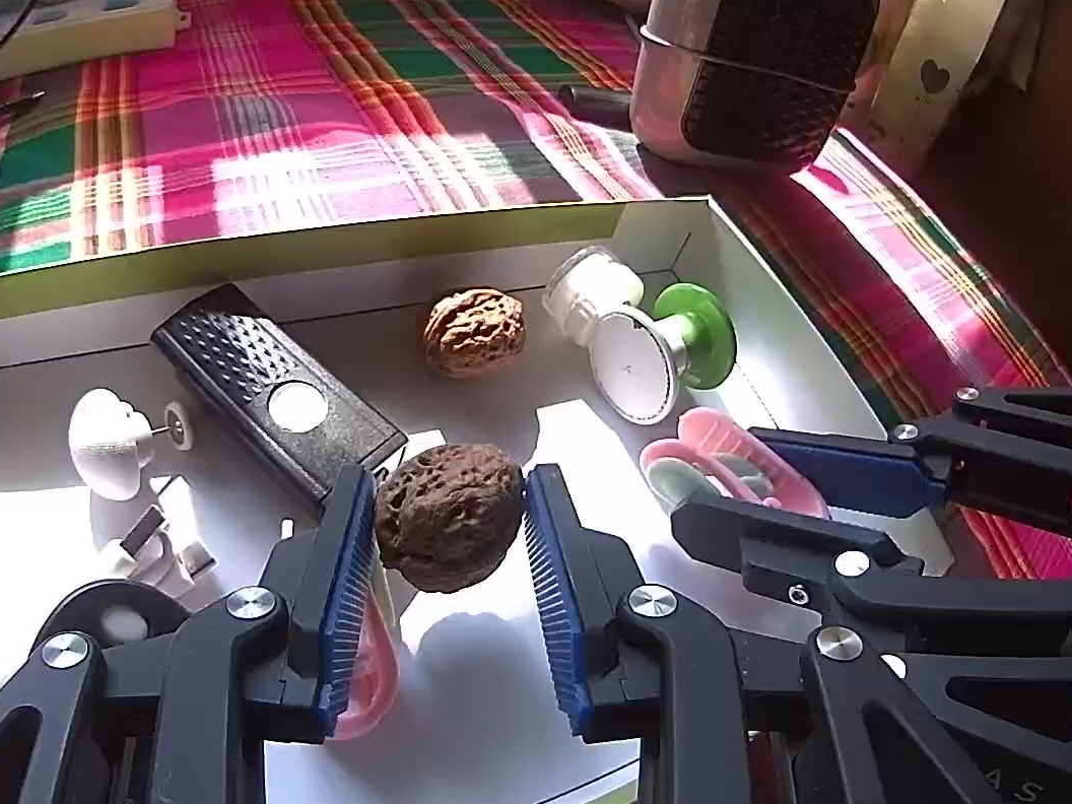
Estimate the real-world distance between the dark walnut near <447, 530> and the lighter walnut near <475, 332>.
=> 0.066 m
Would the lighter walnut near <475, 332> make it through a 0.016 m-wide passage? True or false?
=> false
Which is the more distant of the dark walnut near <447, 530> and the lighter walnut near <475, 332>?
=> the lighter walnut
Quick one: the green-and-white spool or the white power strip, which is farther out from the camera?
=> the white power strip
